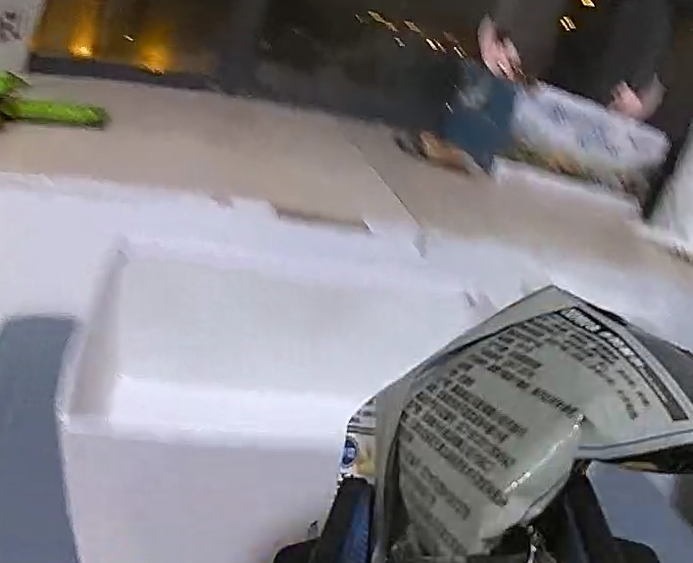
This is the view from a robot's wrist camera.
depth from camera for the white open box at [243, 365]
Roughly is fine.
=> 474mm.
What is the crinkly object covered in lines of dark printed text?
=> A package or bag
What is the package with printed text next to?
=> It is next to the empty white box.
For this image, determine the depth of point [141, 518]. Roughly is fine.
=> 270mm.
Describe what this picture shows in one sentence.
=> A gripper holds a crinkled package covered in printed text near an open white box on a table, with a bright green item and a person's hands near another container in the blurry background.
